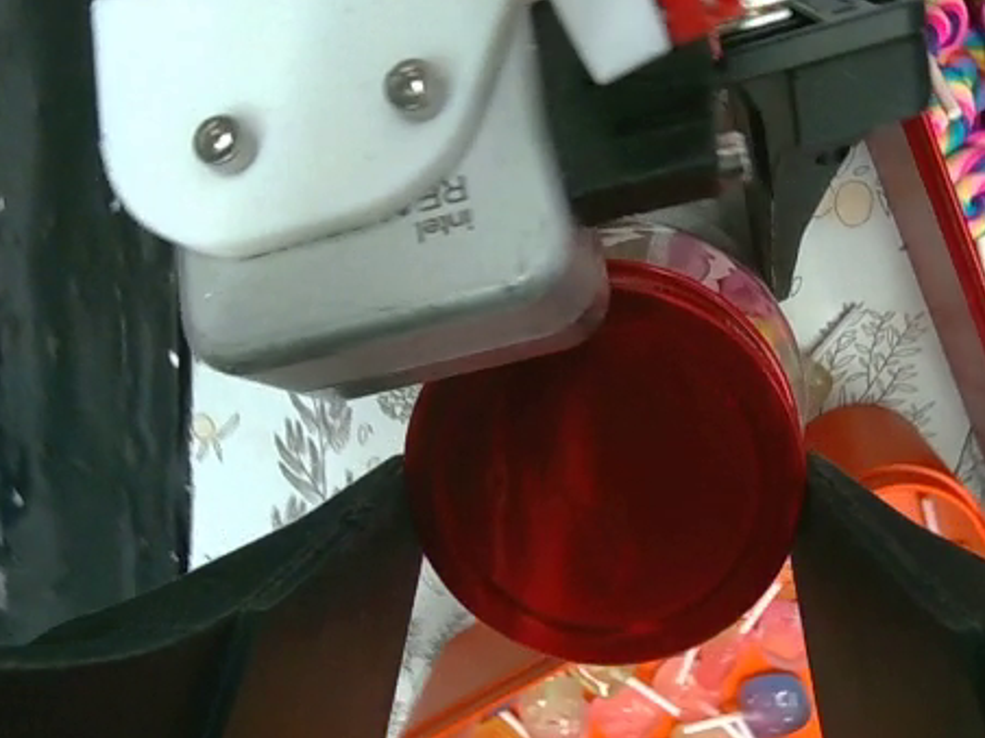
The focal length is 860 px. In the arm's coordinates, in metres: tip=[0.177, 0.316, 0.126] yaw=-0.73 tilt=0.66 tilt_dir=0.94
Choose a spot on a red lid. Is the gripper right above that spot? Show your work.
Red lid: at (606, 486)
Where the gripper would land: (607, 474)
Gap right in the picture: about 0.002 m
Gap up in the picture: about 0.007 m
Picture right, in the arm's axes = (cos(yaw), sin(yaw)) = (cos(-0.73), sin(-0.73)) = (0.745, -0.667)
Picture up, in the arm's axes = (-sin(yaw), cos(yaw)) = (0.667, 0.745)
Move = gap right * picture right + gap up * picture up = 0.002 * (0.745, -0.667) + 0.007 * (0.667, 0.745) = (0.006, 0.004) m
New position = tip + move = (0.177, 0.316) + (0.006, 0.004) = (0.183, 0.320) m
Length of the move = sqrt(0.006^2 + 0.004^2) = 0.007 m
Lined up (within 0.02 m)? 0.007 < 0.02, so yes
